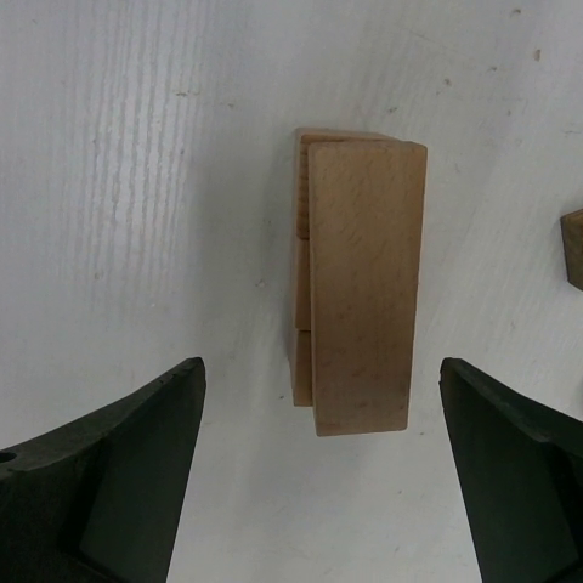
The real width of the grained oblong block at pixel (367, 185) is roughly 3 cm.
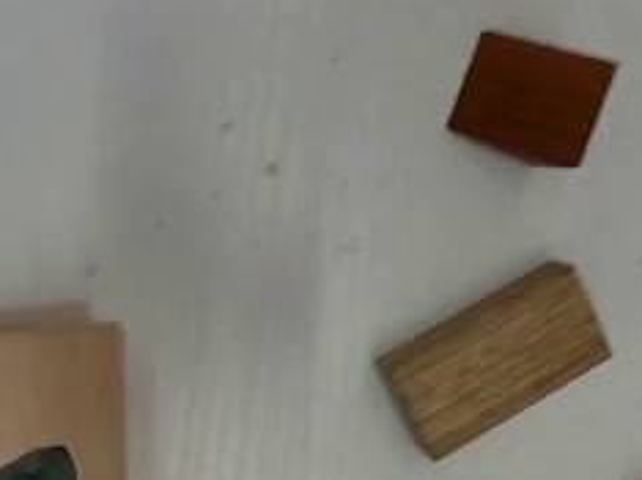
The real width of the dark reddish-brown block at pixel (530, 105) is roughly 4 cm.
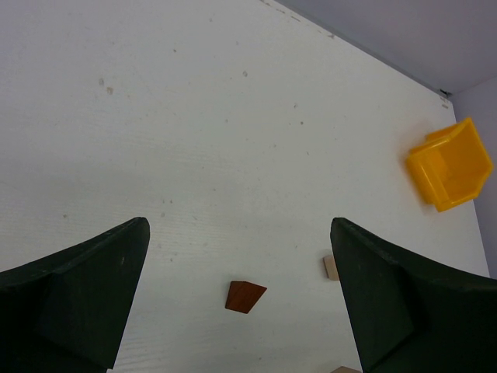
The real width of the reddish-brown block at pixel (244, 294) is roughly 3 cm.
